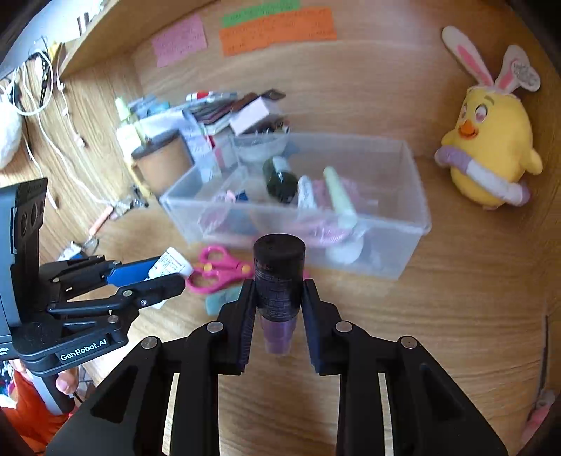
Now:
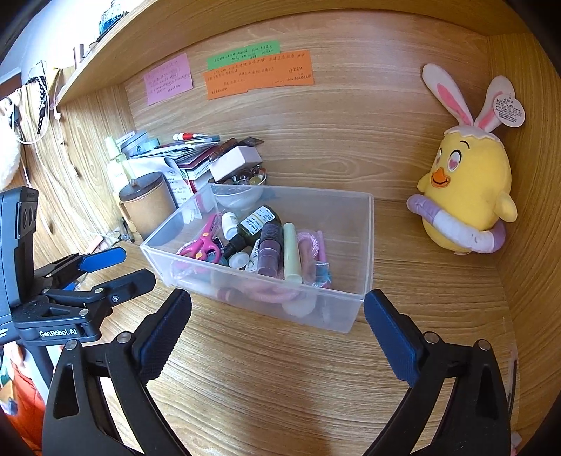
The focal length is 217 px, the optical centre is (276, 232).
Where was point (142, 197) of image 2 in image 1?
[158, 152]
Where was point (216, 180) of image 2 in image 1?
[237, 133]
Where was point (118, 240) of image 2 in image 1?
[130, 208]
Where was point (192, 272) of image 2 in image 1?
[224, 222]
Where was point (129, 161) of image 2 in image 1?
[141, 122]
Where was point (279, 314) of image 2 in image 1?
[323, 262]
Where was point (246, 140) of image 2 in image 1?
[268, 94]
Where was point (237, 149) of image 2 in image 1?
[260, 101]
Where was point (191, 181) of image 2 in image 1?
[210, 137]
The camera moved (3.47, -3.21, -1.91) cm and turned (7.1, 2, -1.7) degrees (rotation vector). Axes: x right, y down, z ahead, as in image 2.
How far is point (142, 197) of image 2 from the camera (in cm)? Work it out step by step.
In image 1: (158, 152)
Lens distortion: too large to triangulate
Estimated depth ≈ 29.6 cm
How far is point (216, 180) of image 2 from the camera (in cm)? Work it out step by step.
In image 1: (237, 133)
Lens distortion: too large to triangulate
Estimated depth ≈ 37.3 cm
